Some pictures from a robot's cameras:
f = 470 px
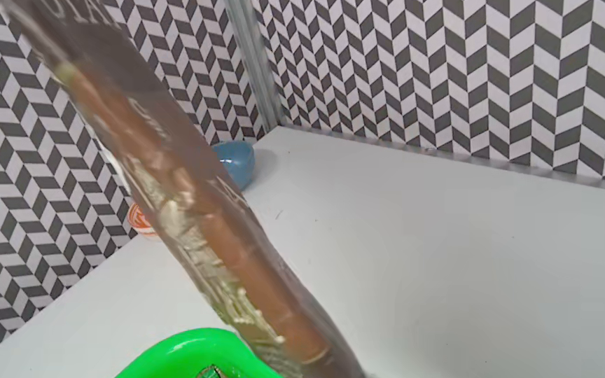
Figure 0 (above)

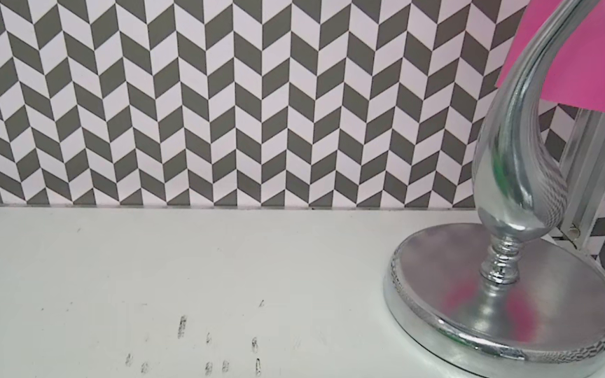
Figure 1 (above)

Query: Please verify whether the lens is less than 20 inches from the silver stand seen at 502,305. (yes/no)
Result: Yes
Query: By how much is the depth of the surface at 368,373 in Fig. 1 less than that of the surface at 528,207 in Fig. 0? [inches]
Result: 9.8
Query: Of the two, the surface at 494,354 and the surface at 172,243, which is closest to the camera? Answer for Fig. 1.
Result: surface at 494,354
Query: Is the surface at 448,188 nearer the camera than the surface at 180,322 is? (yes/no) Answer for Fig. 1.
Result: No
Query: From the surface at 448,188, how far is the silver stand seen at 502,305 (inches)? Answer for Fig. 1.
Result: 6.6
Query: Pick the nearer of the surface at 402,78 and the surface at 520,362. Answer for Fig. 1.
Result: surface at 520,362
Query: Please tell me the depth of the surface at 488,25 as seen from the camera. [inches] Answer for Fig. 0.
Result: 21.3
